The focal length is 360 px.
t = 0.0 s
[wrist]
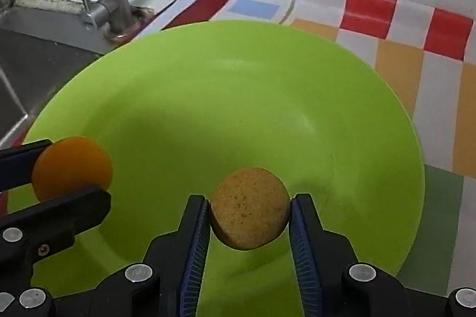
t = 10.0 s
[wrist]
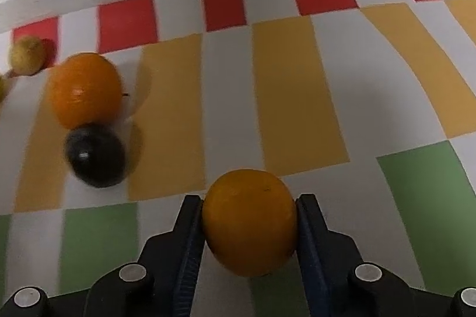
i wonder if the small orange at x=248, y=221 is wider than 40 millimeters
Nope
